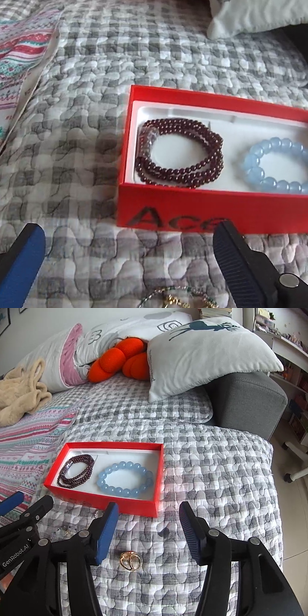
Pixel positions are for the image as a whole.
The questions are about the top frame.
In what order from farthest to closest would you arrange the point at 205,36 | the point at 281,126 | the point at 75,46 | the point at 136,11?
the point at 136,11
the point at 205,36
the point at 75,46
the point at 281,126

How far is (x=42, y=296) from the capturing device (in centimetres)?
15.0

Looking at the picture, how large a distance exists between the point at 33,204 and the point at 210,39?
37.0 cm

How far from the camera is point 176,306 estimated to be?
6.27 inches

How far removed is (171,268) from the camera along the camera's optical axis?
177 mm

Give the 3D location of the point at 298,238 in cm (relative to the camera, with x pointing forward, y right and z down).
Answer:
(20.1, 12.3, 7.1)

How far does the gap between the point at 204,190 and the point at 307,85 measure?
37.2 centimetres

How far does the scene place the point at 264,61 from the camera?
15.77 inches

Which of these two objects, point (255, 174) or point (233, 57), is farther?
point (233, 57)

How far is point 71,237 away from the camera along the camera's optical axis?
0.595 ft

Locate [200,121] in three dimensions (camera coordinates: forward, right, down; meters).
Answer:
(0.215, 0.037, -0.025)

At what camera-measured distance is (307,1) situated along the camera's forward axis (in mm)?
326

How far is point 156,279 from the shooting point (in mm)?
171

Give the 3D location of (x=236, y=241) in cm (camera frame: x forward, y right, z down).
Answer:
(9.3, 3.0, 3.2)

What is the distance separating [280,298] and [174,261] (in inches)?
4.73

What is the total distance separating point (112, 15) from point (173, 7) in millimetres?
139

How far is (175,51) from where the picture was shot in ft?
1.25

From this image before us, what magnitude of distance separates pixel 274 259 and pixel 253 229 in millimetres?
32

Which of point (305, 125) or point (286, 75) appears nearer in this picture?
point (305, 125)

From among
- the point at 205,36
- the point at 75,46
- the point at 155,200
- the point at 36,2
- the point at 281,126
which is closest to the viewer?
the point at 155,200

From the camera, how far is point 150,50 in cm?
37.8

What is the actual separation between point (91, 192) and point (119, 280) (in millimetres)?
72

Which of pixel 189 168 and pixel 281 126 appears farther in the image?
pixel 281 126
